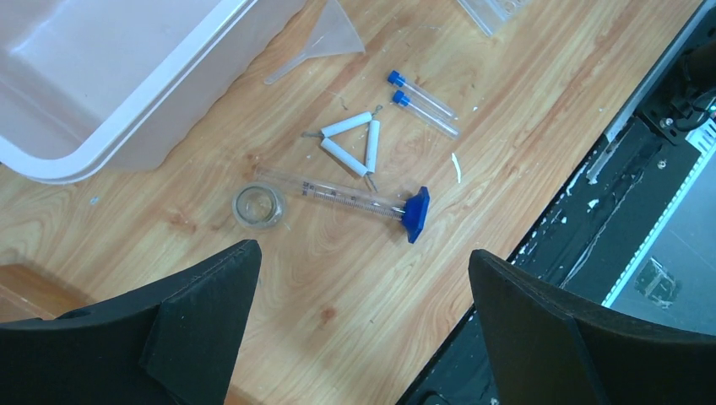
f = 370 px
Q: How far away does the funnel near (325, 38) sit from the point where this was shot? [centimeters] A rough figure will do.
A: From where the picture was taken, the funnel near (325, 38) is about 37 cm away.
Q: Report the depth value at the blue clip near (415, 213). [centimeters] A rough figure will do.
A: The distance between the lens and the blue clip near (415, 213) is 35 cm.
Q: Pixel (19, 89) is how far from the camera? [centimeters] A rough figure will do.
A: The distance between the lens and pixel (19, 89) is 31 cm.
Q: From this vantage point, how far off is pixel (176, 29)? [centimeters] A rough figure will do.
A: Pixel (176, 29) has a depth from the camera of 36 cm.
